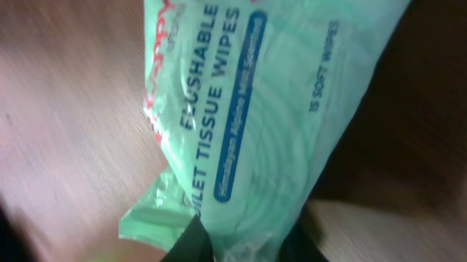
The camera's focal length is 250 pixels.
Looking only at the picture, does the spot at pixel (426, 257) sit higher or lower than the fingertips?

lower

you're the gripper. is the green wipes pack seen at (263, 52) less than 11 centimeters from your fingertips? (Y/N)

Y

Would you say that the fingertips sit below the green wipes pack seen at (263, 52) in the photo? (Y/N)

Y

